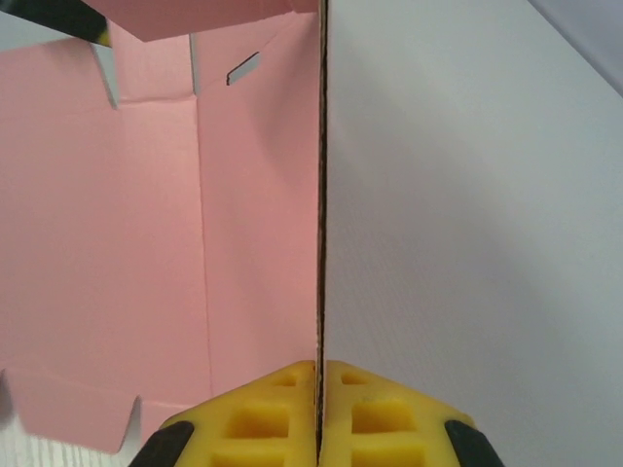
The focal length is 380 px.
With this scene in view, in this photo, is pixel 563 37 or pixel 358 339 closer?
pixel 358 339

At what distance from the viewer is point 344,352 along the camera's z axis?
0.858 ft

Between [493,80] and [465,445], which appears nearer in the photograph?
[465,445]

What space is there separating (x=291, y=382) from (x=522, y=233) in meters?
0.301

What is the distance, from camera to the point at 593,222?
33.0 centimetres

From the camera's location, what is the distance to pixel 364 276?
289 millimetres

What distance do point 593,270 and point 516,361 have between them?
111mm

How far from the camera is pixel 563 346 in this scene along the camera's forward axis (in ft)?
0.906

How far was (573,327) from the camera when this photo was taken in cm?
28.4

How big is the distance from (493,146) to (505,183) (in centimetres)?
4.3

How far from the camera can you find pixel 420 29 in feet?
1.432

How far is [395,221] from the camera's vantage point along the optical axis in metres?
0.314

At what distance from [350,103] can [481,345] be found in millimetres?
246

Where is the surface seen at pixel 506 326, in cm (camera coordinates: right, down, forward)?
(14.3, 6.9, 28.0)

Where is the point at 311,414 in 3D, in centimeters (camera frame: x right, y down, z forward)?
(0.0, 3.2, 6.7)

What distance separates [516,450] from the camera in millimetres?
242
